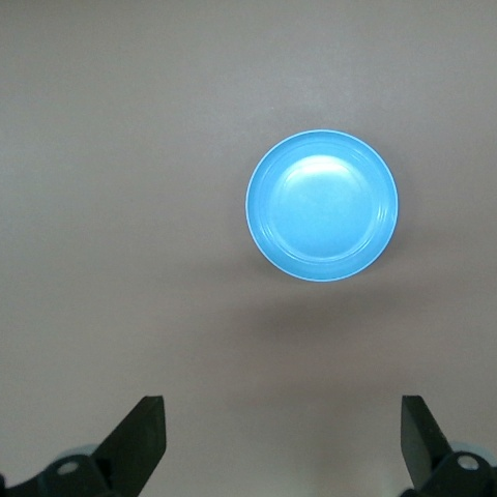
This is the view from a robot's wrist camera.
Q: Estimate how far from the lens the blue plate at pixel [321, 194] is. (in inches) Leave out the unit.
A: 21.1
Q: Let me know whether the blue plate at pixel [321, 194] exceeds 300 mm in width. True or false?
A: false
